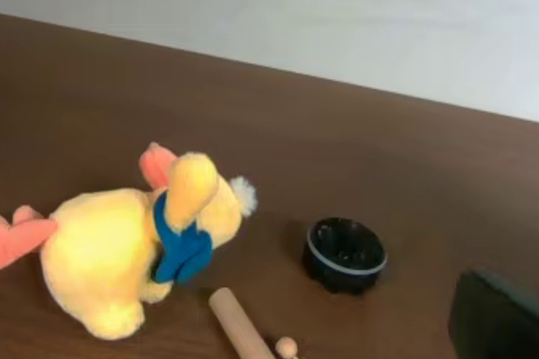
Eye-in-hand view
1. Imagine looking back at the camera from the far side of the scene. Would the yellow plush duck located at (126,242) be on your right or left compared to the wooden handle located at (247,340)?
Right
2. If one sentence says the yellow plush duck located at (126,242) is not left of centre and another says the yellow plush duck located at (126,242) is not right of centre, which sentence is correct, the second or the first?
The second
3. Using the usual image convention with the origin at the top-left corner, which has a greater row index: the yellow plush duck located at (126,242) or the wooden handle located at (247,340)?
The wooden handle
4. If this picture were rotated 90 degrees counterclockwise, which of the yellow plush duck located at (126,242) or the wooden handle located at (247,340) would be further left?
The yellow plush duck
